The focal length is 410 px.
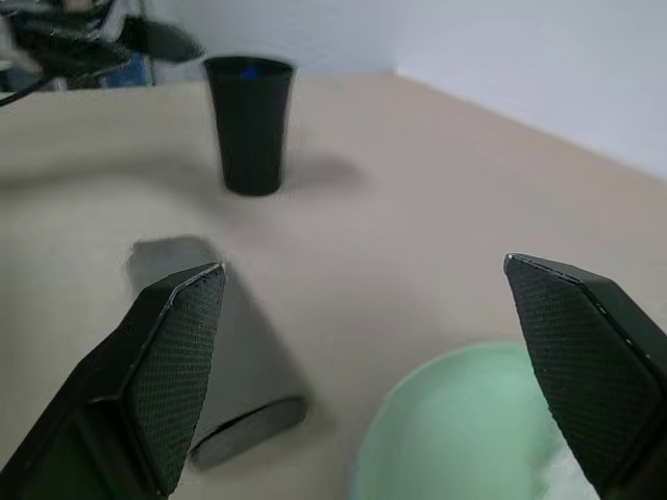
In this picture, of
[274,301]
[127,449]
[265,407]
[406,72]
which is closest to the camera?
[127,449]

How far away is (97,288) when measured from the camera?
0.28 meters

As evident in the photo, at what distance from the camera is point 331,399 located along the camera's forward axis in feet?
0.71

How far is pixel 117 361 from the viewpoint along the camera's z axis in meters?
0.06

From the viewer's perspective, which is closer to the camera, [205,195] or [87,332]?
[87,332]

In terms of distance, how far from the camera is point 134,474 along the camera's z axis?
6.2 centimetres

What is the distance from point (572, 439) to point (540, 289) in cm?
2.9

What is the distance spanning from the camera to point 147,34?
0.29m

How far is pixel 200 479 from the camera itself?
0.18m

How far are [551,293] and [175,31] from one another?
31.1 centimetres

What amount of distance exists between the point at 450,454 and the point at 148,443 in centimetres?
17.2

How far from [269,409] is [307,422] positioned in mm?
35

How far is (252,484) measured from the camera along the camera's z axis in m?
0.18

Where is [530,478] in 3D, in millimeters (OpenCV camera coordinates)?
(96, 107, 189)

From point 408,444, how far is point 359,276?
0.419ft

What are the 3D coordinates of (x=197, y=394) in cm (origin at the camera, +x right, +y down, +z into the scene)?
(-2.6, 2.9, 8.2)

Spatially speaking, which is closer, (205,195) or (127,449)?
(127,449)

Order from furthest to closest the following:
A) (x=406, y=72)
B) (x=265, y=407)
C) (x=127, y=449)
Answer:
(x=406, y=72)
(x=265, y=407)
(x=127, y=449)

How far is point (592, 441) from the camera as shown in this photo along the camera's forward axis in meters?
0.07

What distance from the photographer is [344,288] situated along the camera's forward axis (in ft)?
0.94

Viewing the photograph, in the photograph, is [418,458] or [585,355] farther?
[418,458]

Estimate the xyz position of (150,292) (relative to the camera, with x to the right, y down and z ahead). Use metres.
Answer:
(-0.033, 0.008, 0.077)

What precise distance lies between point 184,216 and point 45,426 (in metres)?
0.30
